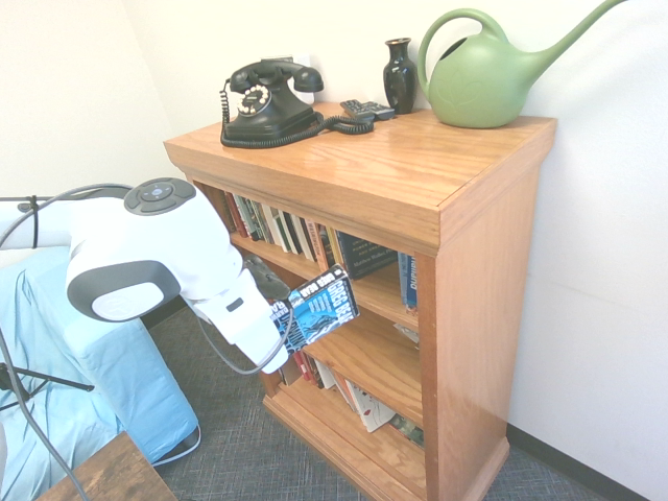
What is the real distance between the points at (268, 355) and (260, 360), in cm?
1.2
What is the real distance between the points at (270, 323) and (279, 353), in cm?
4.5
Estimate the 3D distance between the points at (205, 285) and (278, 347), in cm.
11.9
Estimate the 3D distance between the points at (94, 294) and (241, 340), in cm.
16.5
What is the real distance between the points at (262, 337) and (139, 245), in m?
0.176
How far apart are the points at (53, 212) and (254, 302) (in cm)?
25.3
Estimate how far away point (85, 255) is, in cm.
42.8
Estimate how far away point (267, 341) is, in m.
0.506
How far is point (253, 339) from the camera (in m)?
0.498
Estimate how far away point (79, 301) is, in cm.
42.6
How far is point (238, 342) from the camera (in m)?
0.495
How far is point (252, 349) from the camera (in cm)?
49.8
